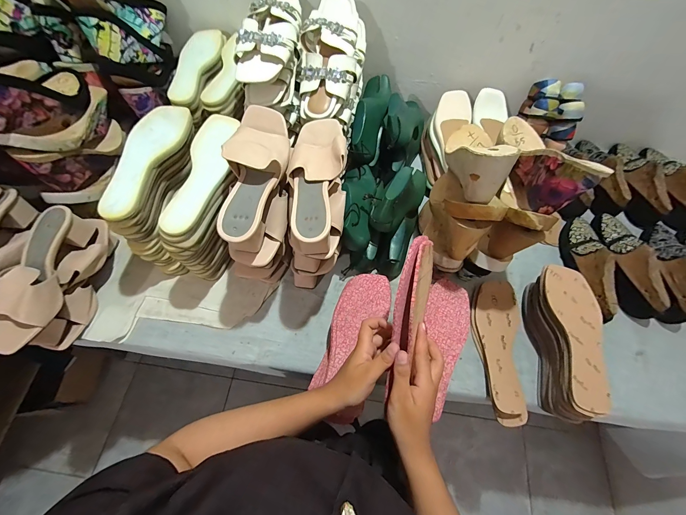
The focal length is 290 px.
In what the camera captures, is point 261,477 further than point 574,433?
No

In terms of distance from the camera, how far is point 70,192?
1.782 ft

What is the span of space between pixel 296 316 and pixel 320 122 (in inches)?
14.41

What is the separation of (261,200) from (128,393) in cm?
121.4

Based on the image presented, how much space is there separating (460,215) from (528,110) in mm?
442

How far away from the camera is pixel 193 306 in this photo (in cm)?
58.7

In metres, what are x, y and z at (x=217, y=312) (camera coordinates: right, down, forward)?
(-0.253, 0.109, 0.586)

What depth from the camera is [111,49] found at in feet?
1.804

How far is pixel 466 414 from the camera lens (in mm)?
1189

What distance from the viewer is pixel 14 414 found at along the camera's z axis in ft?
3.015

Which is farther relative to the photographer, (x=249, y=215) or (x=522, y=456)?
(x=522, y=456)

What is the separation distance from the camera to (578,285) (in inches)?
21.09

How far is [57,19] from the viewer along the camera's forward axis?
1.723ft

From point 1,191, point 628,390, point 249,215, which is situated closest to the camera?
point 249,215

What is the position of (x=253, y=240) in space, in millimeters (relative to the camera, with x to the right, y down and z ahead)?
(-137, -26, 443)

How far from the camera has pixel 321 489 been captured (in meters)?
0.235

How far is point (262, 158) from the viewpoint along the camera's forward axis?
42.6 centimetres

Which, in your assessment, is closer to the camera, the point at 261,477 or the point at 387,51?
the point at 261,477

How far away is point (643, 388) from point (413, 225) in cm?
53.4

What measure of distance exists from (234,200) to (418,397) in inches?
13.93

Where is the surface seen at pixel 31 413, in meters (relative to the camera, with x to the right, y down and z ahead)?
(-1.020, 0.508, 0.953)

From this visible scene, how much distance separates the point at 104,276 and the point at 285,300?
37.0cm

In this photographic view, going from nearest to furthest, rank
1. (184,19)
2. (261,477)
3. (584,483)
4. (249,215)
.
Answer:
1. (261,477)
2. (249,215)
3. (184,19)
4. (584,483)
